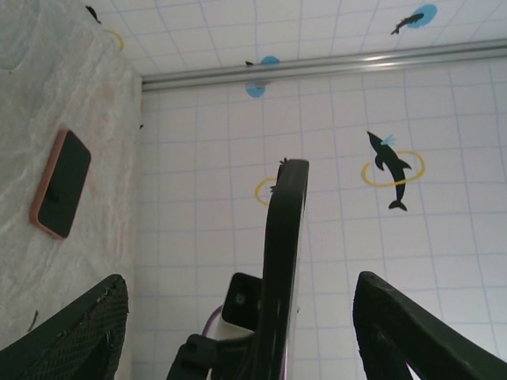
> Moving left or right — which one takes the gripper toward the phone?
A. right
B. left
A. right
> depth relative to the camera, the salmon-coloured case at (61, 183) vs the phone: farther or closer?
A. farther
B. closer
A. farther
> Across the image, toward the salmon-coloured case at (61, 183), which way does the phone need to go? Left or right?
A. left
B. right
A. left
